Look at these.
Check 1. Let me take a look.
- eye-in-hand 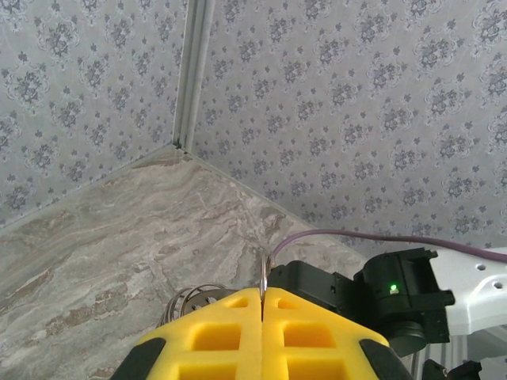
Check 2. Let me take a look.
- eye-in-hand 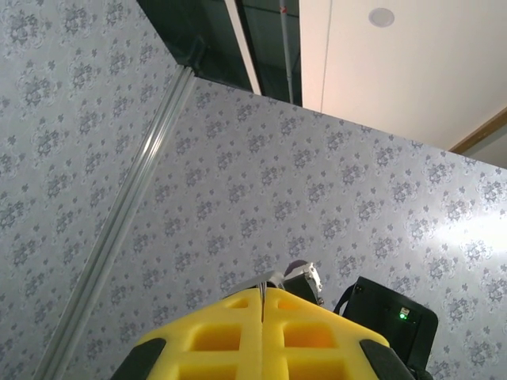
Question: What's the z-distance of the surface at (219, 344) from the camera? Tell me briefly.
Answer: Estimated at 7 centimeters.

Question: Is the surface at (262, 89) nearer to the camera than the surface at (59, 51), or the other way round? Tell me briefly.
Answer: The surface at (59, 51).

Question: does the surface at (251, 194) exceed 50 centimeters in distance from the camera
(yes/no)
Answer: Yes

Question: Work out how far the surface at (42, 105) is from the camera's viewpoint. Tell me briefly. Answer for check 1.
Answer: 50 centimeters.

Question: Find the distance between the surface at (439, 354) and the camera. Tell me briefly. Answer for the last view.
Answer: Approximately 61 centimeters.

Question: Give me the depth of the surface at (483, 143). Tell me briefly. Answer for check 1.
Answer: The surface at (483, 143) sits about 55 centimeters away.

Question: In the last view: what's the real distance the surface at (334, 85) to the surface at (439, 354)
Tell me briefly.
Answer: roughly 240 centimeters

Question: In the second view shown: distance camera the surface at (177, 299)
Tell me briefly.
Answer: Depth: 71 centimeters.

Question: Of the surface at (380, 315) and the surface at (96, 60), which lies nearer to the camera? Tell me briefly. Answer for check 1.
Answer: The nearer one is the surface at (380, 315).

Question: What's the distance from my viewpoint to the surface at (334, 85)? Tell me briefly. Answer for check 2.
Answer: It's roughly 266 centimeters from the lens.

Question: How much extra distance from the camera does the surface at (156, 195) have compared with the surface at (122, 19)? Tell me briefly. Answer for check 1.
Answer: It's 14 centimeters deeper.

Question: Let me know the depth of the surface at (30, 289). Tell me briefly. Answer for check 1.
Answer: I'd estimate 47 centimeters.

